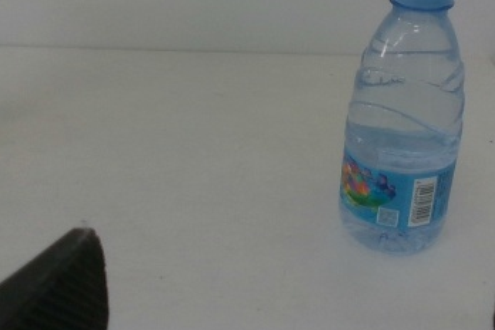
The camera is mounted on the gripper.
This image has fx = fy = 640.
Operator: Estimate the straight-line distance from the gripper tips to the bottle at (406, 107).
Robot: 23.1 cm.
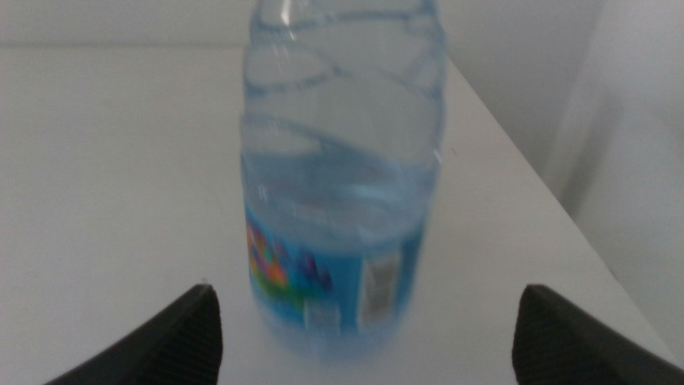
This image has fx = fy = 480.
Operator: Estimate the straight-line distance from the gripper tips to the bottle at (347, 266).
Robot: 3.4 cm.
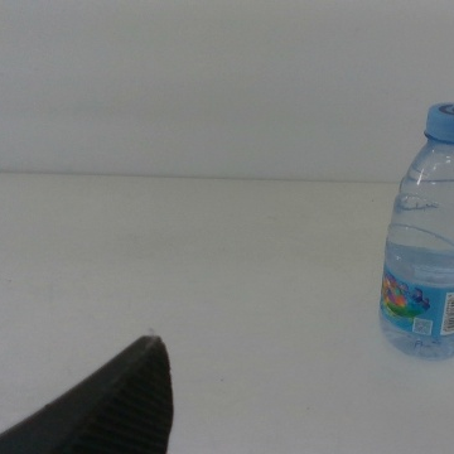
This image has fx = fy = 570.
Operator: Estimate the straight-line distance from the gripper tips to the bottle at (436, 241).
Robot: 23.2 cm.
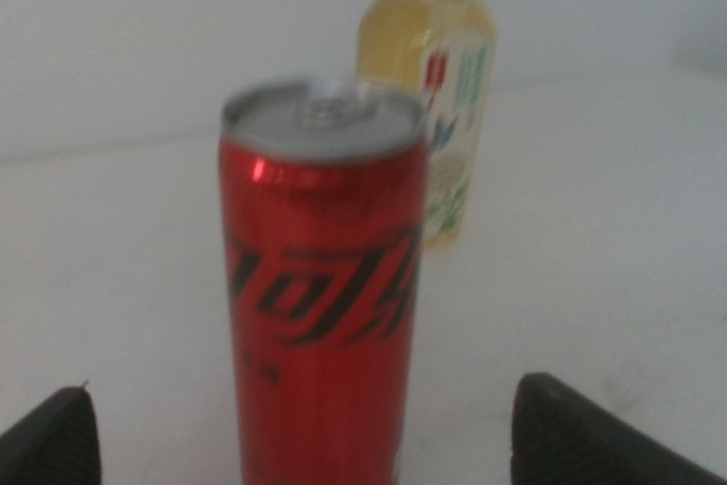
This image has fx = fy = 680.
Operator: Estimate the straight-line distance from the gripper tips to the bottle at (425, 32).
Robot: 25.8 cm.
